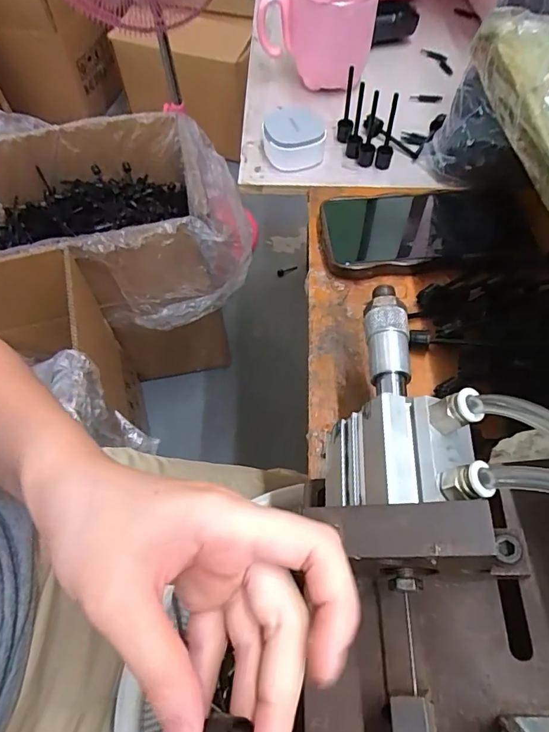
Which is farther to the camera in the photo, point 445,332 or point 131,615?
point 445,332

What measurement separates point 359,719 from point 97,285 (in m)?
0.82

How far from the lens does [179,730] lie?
5.64 inches

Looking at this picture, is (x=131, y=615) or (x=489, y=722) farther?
(x=489, y=722)

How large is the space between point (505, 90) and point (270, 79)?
34.4 centimetres

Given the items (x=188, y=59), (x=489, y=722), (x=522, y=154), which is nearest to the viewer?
(x=489, y=722)

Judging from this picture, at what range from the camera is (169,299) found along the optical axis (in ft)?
2.92

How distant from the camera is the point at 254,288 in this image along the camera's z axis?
4.328 ft

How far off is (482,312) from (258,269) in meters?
1.06

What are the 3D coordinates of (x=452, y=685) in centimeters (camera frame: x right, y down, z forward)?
(7.8, 13.9, 18.9)

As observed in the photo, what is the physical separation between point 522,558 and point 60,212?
3.400 feet

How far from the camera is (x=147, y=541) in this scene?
15.9cm

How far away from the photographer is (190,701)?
0.15 metres

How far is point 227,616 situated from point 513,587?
13.0 cm

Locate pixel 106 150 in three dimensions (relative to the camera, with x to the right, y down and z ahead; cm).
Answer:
(-33.9, -43.5, 99.0)

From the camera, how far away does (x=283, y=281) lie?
4.358ft

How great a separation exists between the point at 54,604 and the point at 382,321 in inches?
13.19

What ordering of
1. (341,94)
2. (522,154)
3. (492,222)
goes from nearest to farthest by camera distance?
1. (522,154)
2. (492,222)
3. (341,94)

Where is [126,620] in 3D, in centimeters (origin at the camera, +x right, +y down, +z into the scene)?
(-5.0, 8.6, 15.2)

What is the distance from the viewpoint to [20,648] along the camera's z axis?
12.66 inches

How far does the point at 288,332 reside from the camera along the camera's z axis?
120.7cm

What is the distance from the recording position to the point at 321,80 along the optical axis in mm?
489
